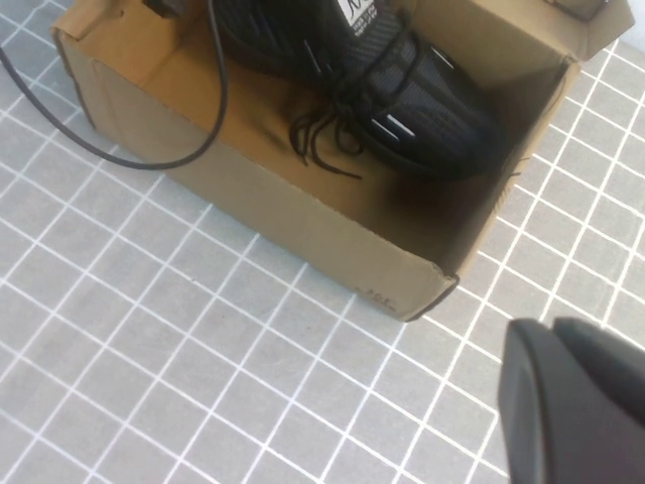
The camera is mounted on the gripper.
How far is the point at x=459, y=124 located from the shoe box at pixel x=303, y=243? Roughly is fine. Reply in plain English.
A string stretched from the point at x=459, y=124 to the shoe box at pixel x=303, y=243 would measure 16 cm.

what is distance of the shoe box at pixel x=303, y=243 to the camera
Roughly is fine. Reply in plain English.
The shoe box at pixel x=303, y=243 is at a depth of 48 cm.

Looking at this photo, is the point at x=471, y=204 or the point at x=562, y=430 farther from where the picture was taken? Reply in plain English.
Between the point at x=471, y=204 and the point at x=562, y=430, the object deeper in the scene is the point at x=471, y=204.

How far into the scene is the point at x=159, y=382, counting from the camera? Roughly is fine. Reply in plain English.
Along the camera's viewing axis, the point at x=159, y=382 is 47 cm out.

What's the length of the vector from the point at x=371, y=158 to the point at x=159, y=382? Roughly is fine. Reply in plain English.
The point at x=371, y=158 and the point at x=159, y=382 are 27 cm apart.

